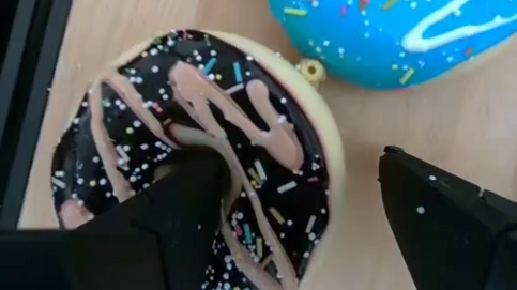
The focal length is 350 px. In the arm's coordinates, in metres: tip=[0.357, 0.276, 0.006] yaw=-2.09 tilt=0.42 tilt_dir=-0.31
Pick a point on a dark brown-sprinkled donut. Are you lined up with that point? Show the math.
Dark brown-sprinkled donut: pixel (199, 88)
Where the gripper would land: (299, 159)
Gap right in the picture ≈ -0.024 m
Gap up in the picture ≈ 0.021 m
Picture right, in the arm's axes = (cos(yaw), sin(yaw)) = (cos(-2.09), sin(-2.09)) = (-0.496, -0.868)
Picture up, in the arm's axes = (-sin(yaw), cos(yaw)) = (0.868, -0.496)
Move = gap right × picture right + gap up × picture up = -0.024 × (-0.496, -0.868) + 0.021 × (0.868, -0.496) = (0.030, 0.010) m
Target = tip + move = (0.357, 0.276) + (0.030, 0.010) = (0.387, 0.286) m
Distance to move = √(0.030² + 0.010²) = 0.032 m
Lined up (within 0.02 m)? 0.032 ≥ 0.02, so no
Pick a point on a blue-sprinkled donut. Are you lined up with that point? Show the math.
Blue-sprinkled donut: pixel (390, 25)
Where the gripper would land: (299, 159)
Gap right in the picture ≈ 0.023 m
Gap up in the picture ≈ 0.036 m
Picture right, in the arm's axes = (cos(yaw), sin(yaw)) = (cos(-2.09), sin(-2.09)) = (-0.496, -0.868)
Picture up, in the arm's axes = (-sin(yaw), cos(yaw)) = (0.868, -0.496)
Move = gap right × picture right + gap up × picture up = 0.023 × (-0.496, -0.868) + 0.036 × (0.868, -0.496) = (0.020, -0.038) m
Target = tip + move = (0.357, 0.276) + (0.020, -0.038) = (0.377, 0.238) m
Distance to move = √(0.020² + (-0.038)²) = 0.043 m
Lined up (within 0.02 m)? 0.043 ≥ 0.02, so no
